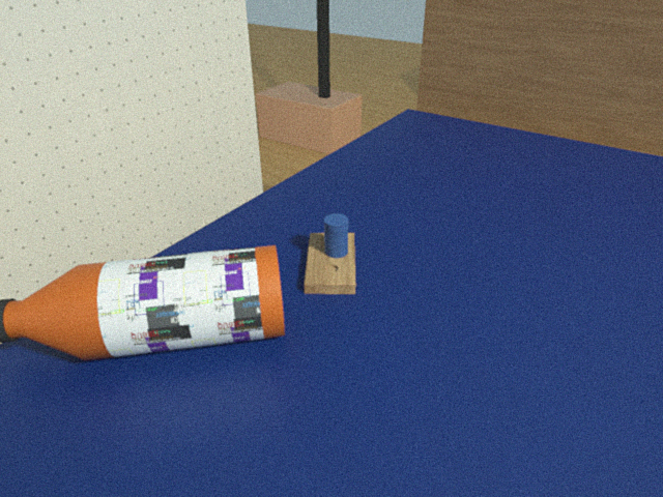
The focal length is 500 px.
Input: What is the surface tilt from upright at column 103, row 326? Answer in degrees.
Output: ~19 deg
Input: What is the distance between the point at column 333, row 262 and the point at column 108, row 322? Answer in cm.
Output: ~19.2 centimeters
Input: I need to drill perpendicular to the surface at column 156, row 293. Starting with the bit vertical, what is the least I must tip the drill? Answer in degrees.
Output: ~41 deg
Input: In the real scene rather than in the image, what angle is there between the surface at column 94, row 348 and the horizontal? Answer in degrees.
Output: ~79 deg
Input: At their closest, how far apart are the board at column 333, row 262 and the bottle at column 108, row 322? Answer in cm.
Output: ~2.4 centimeters
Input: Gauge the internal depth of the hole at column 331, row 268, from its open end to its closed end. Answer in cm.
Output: ~0.3 centimeters
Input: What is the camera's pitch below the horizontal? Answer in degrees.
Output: ~33 deg
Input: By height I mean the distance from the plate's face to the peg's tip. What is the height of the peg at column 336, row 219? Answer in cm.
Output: ~3.4 centimeters
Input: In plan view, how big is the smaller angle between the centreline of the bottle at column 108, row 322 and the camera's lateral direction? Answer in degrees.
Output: ~10 deg
